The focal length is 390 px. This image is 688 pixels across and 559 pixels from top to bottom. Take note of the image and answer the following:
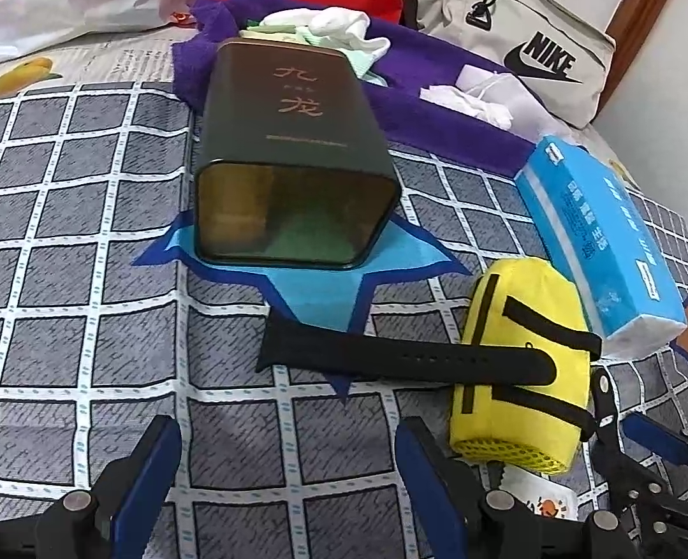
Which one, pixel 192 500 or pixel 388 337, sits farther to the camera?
pixel 388 337

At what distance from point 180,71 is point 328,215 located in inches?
5.21

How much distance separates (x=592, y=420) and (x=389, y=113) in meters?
0.219

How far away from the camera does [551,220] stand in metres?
0.256

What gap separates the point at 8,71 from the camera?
0.729ft

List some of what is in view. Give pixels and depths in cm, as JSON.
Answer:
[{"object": "beige Nike bag", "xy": [517, 31], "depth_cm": 38.5}, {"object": "black strap", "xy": [396, 354], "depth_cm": 16.4}, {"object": "dark tin", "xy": [294, 152], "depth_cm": 13.7}, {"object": "yellow pouch", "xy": [528, 433], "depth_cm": 14.0}, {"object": "purple towel", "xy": [447, 114], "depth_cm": 25.2}]

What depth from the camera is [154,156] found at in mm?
194

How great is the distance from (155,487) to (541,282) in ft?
0.639

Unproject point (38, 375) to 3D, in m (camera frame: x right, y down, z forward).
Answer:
(-0.118, 0.035, 0.115)

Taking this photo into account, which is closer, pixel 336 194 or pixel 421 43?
pixel 336 194

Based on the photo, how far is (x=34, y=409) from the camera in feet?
0.351

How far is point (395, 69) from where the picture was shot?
1.158 ft

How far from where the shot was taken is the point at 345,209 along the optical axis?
6.21 inches

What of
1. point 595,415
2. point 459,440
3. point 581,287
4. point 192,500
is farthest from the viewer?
point 581,287

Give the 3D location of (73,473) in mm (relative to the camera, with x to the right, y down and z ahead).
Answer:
(-93, 66, 99)

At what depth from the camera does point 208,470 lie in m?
0.118

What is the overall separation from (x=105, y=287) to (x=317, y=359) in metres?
0.097

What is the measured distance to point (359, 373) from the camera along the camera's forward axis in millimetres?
158
